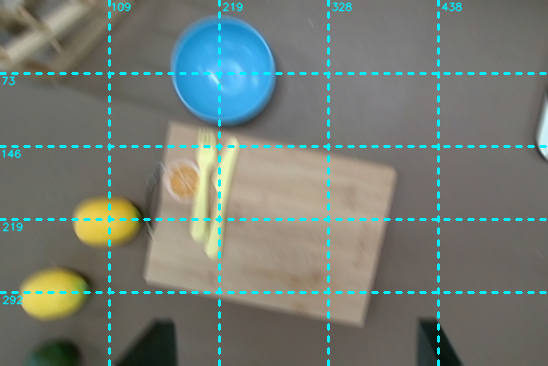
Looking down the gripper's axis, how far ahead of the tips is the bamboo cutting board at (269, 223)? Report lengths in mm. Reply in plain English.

Projected onto the approach axis, the distance from the fingertips to the bamboo cutting board at (269, 223) comes to 426 mm.

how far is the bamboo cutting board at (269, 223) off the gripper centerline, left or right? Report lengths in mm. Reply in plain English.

With respect to the gripper tips, the lateral displacement of the bamboo cutting board at (269, 223) is 68 mm left.

